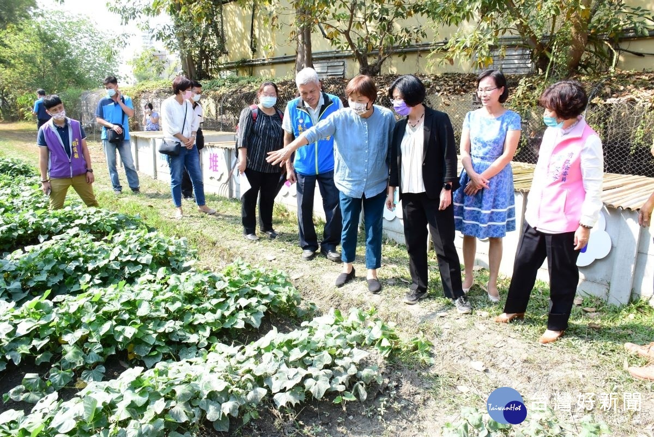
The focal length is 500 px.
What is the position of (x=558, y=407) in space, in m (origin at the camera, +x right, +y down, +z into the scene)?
(1.28, 1.04, 2.75)

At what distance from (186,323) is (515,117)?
106 inches

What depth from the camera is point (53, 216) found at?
5.57 metres

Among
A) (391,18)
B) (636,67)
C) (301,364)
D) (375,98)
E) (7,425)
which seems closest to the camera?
(7,425)

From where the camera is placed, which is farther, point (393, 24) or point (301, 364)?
point (393, 24)

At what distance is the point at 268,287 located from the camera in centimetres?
371

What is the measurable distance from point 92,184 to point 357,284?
6755mm

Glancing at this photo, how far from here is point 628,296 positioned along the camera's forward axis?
12.3ft

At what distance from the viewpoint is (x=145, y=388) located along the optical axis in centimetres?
241

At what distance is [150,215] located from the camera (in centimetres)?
687

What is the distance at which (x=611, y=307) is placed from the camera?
3.77 m

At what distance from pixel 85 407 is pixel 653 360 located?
315cm

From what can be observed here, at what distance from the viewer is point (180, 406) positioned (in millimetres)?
2373

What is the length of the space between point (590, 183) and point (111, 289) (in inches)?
128

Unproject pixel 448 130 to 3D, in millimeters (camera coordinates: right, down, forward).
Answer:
(877, -637, 3607)

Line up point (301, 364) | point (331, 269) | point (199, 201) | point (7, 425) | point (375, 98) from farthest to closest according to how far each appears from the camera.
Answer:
point (199, 201) > point (331, 269) > point (375, 98) > point (301, 364) > point (7, 425)

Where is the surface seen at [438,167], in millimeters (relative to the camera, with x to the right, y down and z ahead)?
(819, -375, 3666)

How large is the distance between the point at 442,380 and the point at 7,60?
97.2 ft

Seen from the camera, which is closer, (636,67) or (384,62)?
(636,67)

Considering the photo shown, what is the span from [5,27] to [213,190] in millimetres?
27592

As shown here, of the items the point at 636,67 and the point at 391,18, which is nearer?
the point at 636,67

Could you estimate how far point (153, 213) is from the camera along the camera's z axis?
7.00 m

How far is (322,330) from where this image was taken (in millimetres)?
3123
